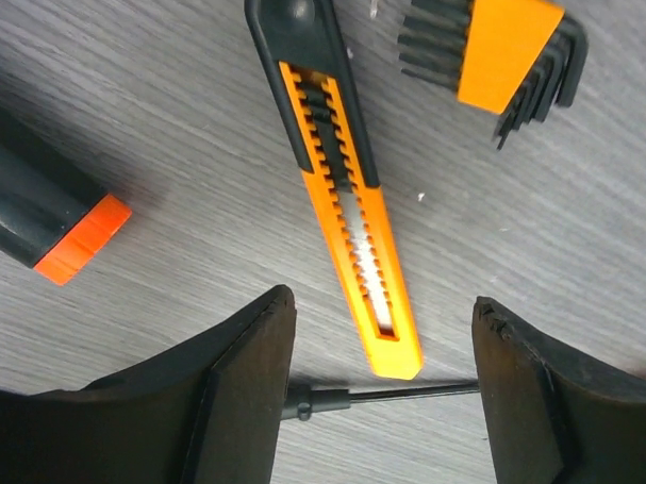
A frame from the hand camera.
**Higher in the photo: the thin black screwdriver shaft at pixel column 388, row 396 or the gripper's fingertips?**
The gripper's fingertips.

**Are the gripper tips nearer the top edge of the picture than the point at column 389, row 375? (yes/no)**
Yes.

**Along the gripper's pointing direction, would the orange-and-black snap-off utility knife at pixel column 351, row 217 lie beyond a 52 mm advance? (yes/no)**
No.

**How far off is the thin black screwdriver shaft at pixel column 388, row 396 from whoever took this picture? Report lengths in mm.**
211 mm.

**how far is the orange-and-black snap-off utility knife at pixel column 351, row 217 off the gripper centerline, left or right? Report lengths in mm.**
Left: 11 mm.

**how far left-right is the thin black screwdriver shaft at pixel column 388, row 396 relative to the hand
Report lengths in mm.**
Right: 2 mm.

